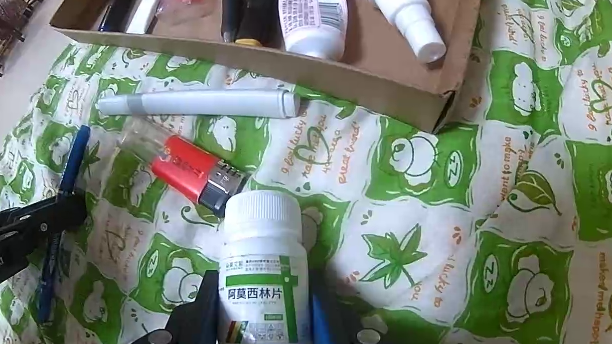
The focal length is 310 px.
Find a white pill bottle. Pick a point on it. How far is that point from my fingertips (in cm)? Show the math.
Where the fingertips would meet: pixel (267, 283), depth ≈ 12.9 cm
White pill bottle: pixel (263, 289), depth ≈ 9.5 cm
Forward = object depth - fingertip depth = 9.5 - 12.9 = -3.4 cm
Right of the fingertips ≈ -0.1 cm
Down from the fingertips ≈ -0.8 cm
Total distance = √(forward² + right² + down²) = √((-3.4)² + (-0.1)² + (-0.8)²) = 3.5 cm
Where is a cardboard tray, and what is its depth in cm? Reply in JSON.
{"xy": [380, 75], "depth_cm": 8.9}
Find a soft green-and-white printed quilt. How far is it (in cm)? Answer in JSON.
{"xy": [510, 235], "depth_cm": 8.5}
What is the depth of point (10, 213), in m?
0.15
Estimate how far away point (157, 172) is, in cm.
14.8
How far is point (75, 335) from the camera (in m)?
0.15
